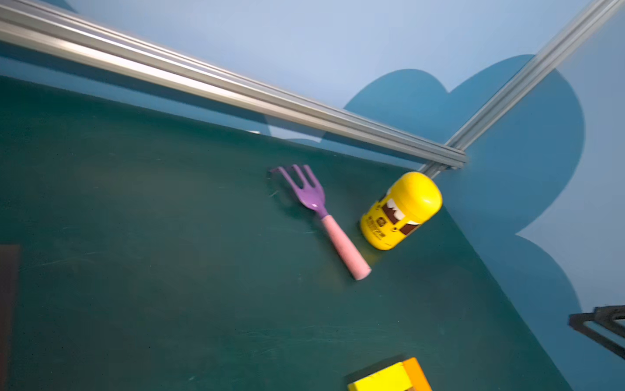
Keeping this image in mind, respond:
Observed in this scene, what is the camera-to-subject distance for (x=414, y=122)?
26.62 inches

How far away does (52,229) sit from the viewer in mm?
235

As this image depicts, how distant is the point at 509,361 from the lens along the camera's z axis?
1.662 ft

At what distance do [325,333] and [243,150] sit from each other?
273mm

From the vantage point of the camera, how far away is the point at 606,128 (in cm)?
61.4

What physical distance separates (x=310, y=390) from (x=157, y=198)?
9.85 inches

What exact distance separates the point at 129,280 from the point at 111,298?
0.83 inches

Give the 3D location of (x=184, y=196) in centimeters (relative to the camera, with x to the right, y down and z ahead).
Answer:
(-15.2, 0.3, 33.6)

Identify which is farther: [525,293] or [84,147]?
[525,293]

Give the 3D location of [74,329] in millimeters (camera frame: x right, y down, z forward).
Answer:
(-184, 96, 200)

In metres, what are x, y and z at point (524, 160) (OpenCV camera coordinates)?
(0.453, -0.064, 0.696)

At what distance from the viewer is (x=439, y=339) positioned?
1.429 feet

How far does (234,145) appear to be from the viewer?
447mm

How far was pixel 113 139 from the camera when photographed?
0.33 meters

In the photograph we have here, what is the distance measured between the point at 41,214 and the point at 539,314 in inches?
33.52

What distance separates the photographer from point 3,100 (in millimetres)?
286

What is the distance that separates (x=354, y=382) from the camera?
29.5cm

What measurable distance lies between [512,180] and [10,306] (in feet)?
2.78

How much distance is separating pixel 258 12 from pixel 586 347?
31.25 inches

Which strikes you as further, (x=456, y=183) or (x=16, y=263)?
(x=456, y=183)

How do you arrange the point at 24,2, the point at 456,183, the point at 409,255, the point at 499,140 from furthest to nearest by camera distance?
the point at 456,183 > the point at 499,140 > the point at 409,255 > the point at 24,2

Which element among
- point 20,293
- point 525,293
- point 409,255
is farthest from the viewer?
point 525,293
